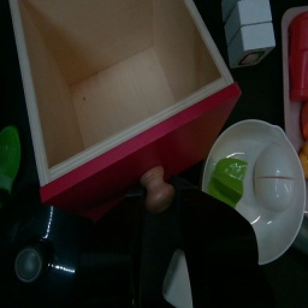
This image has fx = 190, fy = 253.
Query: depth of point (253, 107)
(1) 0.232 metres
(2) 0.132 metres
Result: (1)
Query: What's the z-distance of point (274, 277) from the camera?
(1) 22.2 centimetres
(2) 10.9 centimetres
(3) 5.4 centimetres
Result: (1)
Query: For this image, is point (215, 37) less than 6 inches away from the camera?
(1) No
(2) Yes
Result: (1)
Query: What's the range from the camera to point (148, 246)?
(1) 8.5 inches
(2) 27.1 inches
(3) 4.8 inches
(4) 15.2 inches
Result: (1)
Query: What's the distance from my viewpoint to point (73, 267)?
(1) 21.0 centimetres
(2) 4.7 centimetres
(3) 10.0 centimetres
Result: (1)
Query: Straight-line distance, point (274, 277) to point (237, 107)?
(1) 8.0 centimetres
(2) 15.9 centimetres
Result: (2)
